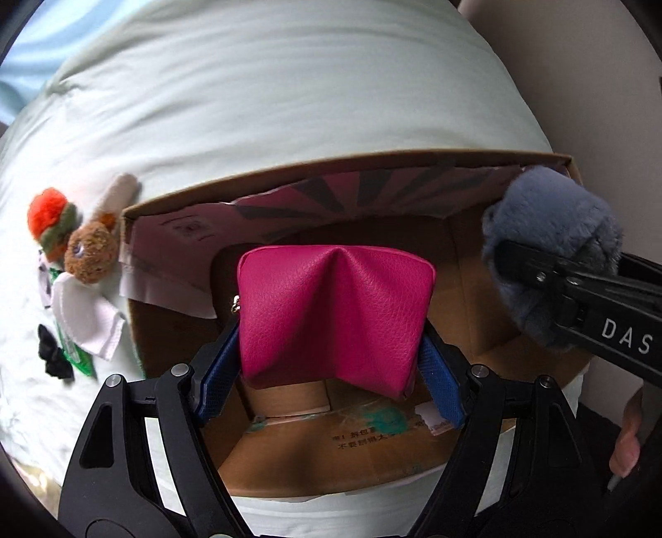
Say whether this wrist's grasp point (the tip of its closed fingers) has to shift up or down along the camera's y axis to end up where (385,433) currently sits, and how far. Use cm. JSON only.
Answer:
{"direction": "down", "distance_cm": 7.5}

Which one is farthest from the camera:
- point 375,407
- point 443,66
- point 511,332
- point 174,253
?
point 443,66

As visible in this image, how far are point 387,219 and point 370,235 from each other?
0.060ft

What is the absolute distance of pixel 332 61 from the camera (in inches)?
8.31

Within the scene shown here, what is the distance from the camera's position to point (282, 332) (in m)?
0.088

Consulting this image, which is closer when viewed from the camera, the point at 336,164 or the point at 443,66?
the point at 336,164

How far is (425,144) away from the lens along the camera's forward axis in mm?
207

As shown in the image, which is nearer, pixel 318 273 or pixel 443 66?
pixel 318 273

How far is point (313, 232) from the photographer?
17.8 cm

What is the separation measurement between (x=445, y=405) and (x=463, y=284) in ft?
0.463

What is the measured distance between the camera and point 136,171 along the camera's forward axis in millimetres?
180

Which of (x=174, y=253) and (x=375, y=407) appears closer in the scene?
(x=174, y=253)

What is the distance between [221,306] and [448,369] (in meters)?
0.152

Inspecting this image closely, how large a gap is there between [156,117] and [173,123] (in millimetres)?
30

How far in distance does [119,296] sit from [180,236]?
11.7 centimetres

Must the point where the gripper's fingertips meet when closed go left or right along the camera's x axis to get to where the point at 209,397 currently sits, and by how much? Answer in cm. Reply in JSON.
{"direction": "left", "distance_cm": 3.8}

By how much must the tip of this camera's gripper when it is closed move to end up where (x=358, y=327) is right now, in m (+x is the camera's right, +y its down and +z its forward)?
(0.011, -0.008, -0.035)

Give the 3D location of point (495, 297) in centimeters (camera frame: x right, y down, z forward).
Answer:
(14.6, 3.6, 18.9)

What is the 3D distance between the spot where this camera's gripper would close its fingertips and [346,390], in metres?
0.079

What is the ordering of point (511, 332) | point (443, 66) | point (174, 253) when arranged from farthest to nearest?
point (443, 66) > point (511, 332) > point (174, 253)

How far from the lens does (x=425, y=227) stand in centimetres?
18.9

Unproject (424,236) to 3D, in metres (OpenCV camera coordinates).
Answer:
(0.074, -0.016, 0.188)

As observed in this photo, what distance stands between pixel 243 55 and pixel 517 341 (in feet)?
1.319

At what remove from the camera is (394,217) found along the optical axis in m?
0.184

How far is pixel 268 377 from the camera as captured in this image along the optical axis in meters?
0.091

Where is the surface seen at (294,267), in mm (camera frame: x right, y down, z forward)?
(-12, 4, 90)

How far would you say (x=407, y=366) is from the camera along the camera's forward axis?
88 millimetres
